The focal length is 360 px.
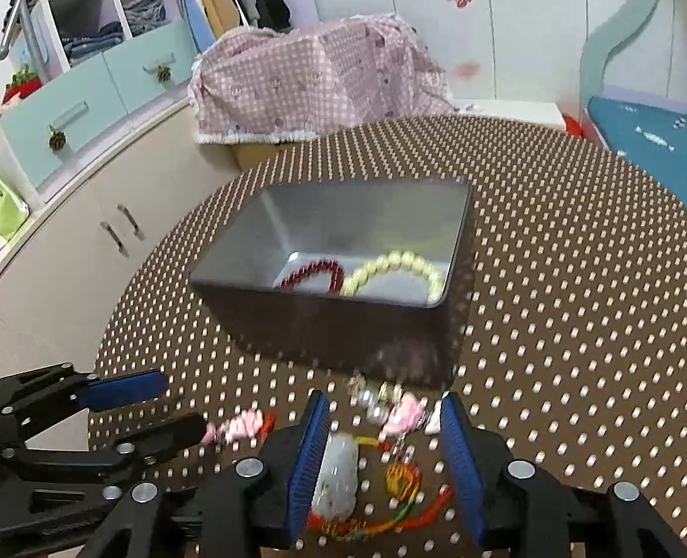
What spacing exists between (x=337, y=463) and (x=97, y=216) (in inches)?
36.90

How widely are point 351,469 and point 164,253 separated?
324 mm

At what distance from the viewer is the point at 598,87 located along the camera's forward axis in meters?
1.062

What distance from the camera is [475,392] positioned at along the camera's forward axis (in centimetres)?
17.0

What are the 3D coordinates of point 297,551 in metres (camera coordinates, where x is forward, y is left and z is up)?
(0.133, 0.026, -0.126)

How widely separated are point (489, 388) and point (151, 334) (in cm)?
26.4

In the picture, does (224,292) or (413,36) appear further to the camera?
(413,36)

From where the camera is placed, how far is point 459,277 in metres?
0.158

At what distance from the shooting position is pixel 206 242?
358 mm

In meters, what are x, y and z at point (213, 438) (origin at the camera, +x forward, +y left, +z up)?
(0.187, 0.079, -0.091)

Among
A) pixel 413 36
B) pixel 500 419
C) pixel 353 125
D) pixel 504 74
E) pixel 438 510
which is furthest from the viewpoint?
pixel 504 74

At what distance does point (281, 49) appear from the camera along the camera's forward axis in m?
0.841

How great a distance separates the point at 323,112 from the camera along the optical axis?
0.910 m

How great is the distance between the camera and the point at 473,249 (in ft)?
0.653

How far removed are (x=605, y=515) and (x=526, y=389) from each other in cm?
12.0

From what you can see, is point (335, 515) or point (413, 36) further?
point (413, 36)

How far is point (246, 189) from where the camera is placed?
42.2 centimetres
